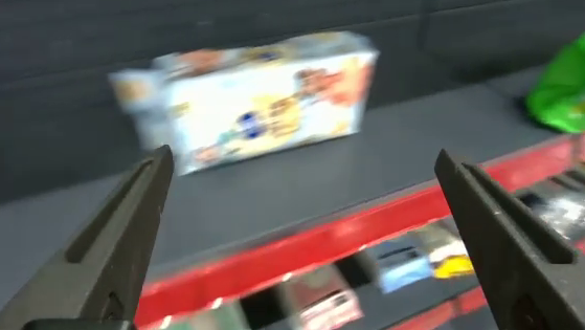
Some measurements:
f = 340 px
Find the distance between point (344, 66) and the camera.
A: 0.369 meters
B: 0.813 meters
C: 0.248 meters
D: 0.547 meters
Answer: A: 0.369 meters
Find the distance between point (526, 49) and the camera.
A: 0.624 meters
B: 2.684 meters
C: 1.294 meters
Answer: A: 0.624 meters
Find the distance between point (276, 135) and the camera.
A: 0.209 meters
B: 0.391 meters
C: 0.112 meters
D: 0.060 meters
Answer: B: 0.391 meters
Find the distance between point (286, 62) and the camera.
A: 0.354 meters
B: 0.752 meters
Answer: A: 0.354 meters
